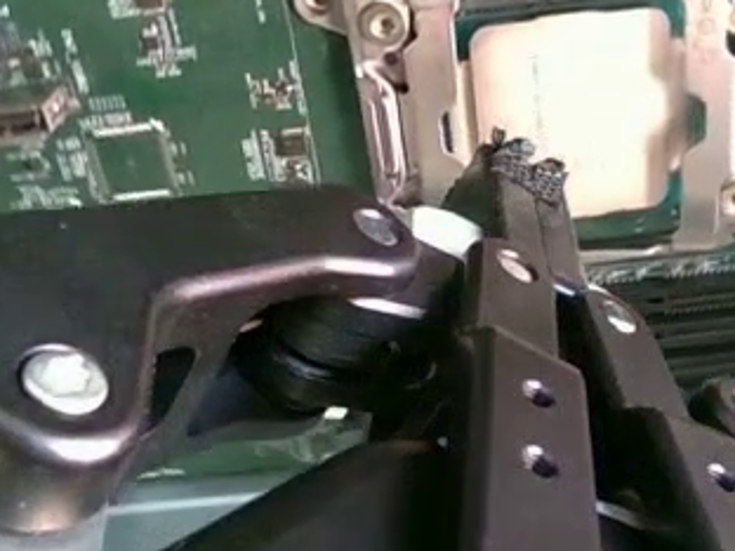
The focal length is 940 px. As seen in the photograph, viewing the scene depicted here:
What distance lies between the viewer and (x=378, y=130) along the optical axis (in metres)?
0.188

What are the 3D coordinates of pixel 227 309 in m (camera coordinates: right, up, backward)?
(-0.014, -0.003, -0.096)

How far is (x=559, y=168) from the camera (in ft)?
0.509

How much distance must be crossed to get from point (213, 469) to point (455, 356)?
0.161m

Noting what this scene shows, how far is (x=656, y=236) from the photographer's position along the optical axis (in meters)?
0.198

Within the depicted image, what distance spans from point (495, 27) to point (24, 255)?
0.115 m

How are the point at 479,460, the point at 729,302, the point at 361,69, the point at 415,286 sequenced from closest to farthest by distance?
the point at 479,460, the point at 415,286, the point at 361,69, the point at 729,302

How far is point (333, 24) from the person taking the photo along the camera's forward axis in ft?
0.600

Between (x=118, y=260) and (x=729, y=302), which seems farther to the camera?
(x=729, y=302)

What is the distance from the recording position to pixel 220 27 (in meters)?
0.186

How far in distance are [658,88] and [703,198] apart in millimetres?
24

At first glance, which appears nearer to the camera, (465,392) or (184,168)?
(465,392)

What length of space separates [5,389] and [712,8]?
0.139 metres

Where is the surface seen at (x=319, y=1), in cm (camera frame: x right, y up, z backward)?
(-0.9, 5.4, -18.3)

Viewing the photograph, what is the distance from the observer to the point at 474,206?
0.147 metres

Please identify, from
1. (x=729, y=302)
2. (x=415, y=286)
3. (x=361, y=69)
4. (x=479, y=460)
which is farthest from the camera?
(x=729, y=302)

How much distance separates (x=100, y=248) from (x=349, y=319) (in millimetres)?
32

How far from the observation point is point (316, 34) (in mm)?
185

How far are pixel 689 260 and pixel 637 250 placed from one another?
20 mm

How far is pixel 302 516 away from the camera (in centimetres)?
7.6

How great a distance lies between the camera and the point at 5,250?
0.269 feet

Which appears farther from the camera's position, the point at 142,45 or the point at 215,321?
the point at 142,45

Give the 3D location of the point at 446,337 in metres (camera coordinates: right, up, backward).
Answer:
(0.009, -0.007, -0.111)
